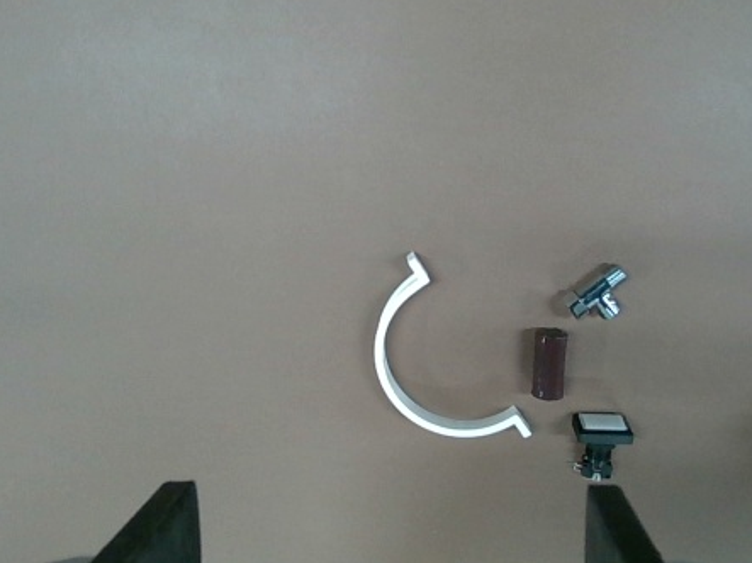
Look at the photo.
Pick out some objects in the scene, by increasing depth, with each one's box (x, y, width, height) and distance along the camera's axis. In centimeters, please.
white curved plastic hook: [373, 253, 158, 185]; 58.0 cm
dark brown cylinder: [531, 327, 38, 73]; 58.7 cm
black electronic component: [572, 412, 63, 70]; 59.6 cm

